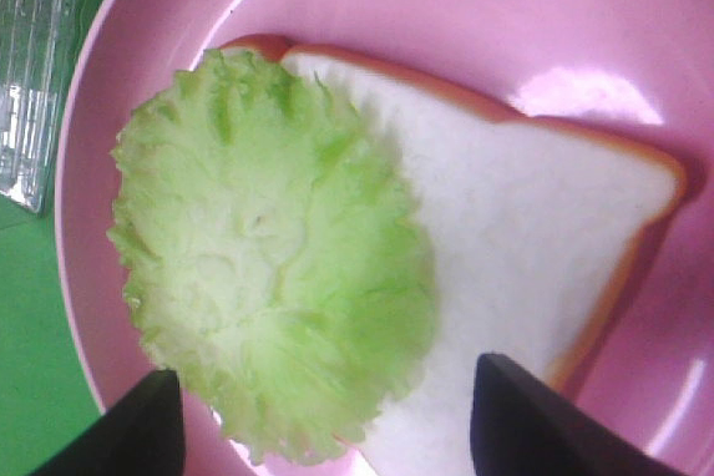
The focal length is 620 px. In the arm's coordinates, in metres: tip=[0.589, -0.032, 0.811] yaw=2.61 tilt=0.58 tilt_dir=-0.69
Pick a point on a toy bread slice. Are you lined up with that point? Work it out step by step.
Toy bread slice: pixel (537, 208)
Going straight down, the gripper lands at: (399, 337)
Error right in the image ≈ 0.028 m
Error up in the image ≈ 0.035 m
Image right, in the arm's axes = (cos(yaw), sin(yaw)) = (cos(2.61), sin(2.61)) = (-0.862, 0.507)
Image up, in the arm's axes = (-sin(yaw), cos(yaw)) = (-0.507, -0.862)
Move = error right * image right + error up * image up = 0.028 * (-0.862, 0.507) + 0.035 * (-0.507, -0.862) = (-0.042, -0.016) m
New position = tip + move = (0.589, -0.032) + (-0.042, -0.016) = (0.547, -0.048) m
Length of the move = sqrt((-0.042)^2 + (-0.016)^2) = 0.045 m
Lined up (within 0.02 m)? 0.045 >= 0.02, so no
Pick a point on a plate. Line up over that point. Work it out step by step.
Plate: pixel (607, 49)
Going straight down, the gripper lands at: (399, 337)
Error right in the image ≈ 0.034 m
Error up in the image ≈ 0.068 m
Image right, in the arm's axes = (cos(yaw), sin(yaw)) = (cos(2.61), sin(2.61)) = (-0.862, 0.507)
Image up, in the arm's axes = (-sin(yaw), cos(yaw)) = (-0.507, -0.862)
Move = error right * image right + error up * image up = 0.034 * (-0.862, 0.507) + 0.068 * (-0.507, -0.862) = (-0.064, -0.041) m
New position = tip + move = (0.589, -0.032) + (-0.064, -0.041) = (0.525, -0.073) m
Length of the move = sqrt((-0.064)^2 + (-0.041)^2) = 0.076 m
Lined up to begin with (within 0.02 m)? 0.076 >= 0.02, so no
